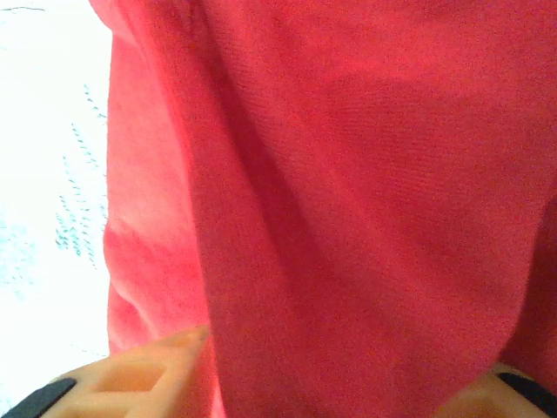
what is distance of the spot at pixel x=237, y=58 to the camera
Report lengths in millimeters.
90 millimeters
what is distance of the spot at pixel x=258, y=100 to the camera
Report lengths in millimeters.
88 millimeters
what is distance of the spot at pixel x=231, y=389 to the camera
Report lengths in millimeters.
67 millimeters
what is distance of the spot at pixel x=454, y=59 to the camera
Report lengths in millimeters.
75 millimeters
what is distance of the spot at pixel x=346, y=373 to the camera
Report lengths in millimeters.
70 millimeters
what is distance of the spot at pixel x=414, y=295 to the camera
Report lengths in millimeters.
72 millimeters
